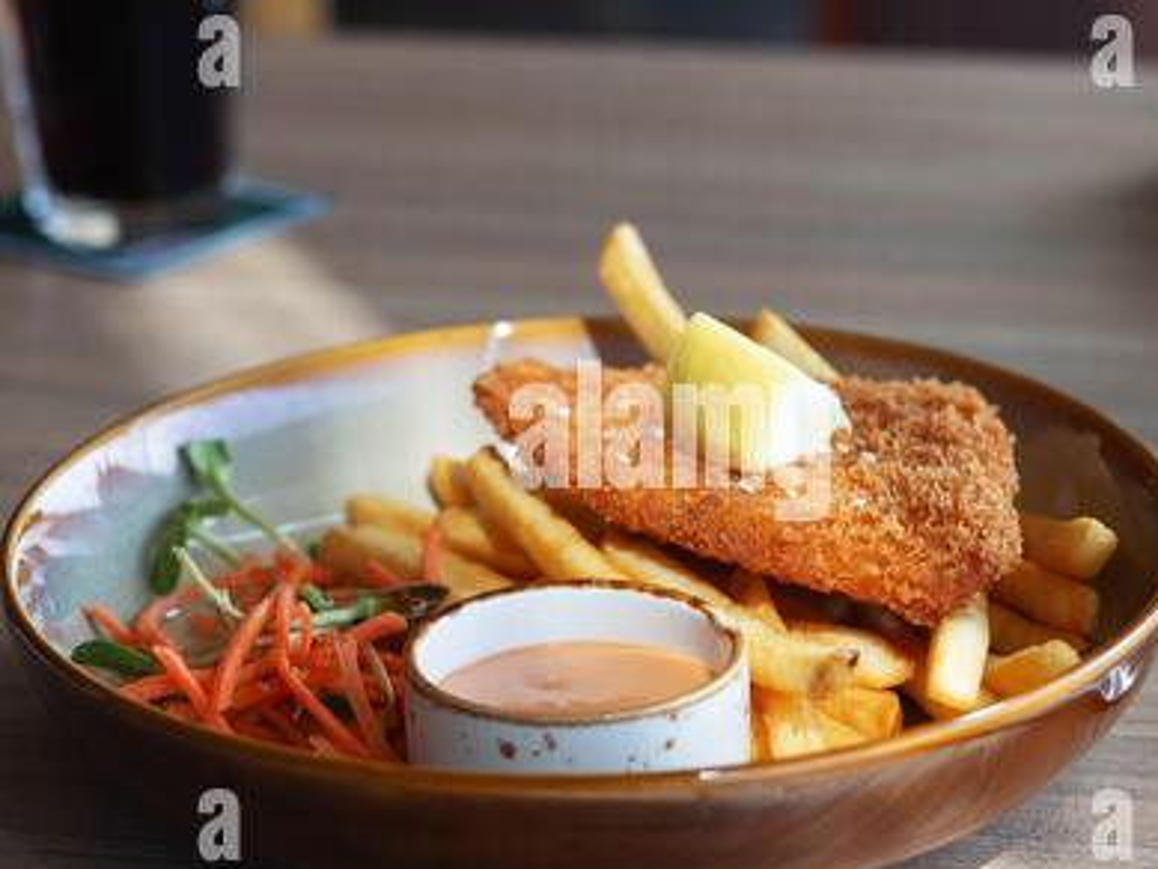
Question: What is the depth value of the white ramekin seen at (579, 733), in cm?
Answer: Approximately 55.6cm.

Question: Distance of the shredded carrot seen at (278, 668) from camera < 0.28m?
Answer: No

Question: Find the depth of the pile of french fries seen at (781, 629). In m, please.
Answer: Its depth is about 0.628m.

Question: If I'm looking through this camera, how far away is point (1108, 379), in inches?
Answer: Approximately 34.6in.

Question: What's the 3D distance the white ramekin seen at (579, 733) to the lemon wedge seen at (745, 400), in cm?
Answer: Around 12.7cm, point to point.

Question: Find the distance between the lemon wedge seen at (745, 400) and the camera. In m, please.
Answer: I'd say 0.659m.

